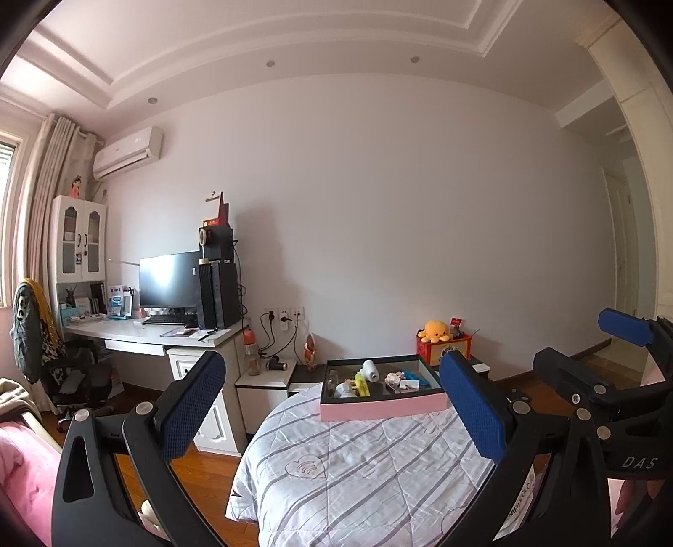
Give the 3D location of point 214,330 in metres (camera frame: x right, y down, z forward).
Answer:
(-0.614, 0.285, 1.268)

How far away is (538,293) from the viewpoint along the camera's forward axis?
159.3 centimetres

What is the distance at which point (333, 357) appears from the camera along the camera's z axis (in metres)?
1.626

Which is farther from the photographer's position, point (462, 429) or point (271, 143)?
point (271, 143)

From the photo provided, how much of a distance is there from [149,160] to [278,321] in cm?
171.6

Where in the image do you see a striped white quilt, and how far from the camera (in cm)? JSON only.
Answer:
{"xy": [366, 467], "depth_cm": 33.3}

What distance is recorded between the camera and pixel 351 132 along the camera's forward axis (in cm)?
161.5

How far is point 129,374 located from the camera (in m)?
1.685

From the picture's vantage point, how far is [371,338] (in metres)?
1.620

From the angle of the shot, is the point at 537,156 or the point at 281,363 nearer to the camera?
the point at 281,363

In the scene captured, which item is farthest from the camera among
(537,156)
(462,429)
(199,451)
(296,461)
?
(537,156)

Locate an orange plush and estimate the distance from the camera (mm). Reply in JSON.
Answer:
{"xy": [438, 330], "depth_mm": 1419}

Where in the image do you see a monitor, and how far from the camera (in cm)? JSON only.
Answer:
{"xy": [170, 280], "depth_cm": 148.3}

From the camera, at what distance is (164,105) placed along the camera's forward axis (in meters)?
1.559

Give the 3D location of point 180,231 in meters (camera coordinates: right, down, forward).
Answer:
(-1.087, -0.332, 1.642)

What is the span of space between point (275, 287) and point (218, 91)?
1.717 m

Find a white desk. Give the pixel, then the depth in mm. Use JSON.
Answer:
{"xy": [165, 342], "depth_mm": 1098}

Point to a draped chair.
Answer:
(38, 337)

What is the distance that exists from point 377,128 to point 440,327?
1404 millimetres

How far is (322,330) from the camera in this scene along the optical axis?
1624 mm

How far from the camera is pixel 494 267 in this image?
1.602 meters

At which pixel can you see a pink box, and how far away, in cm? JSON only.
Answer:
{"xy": [383, 407], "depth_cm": 48.5}

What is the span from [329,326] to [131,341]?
1220mm
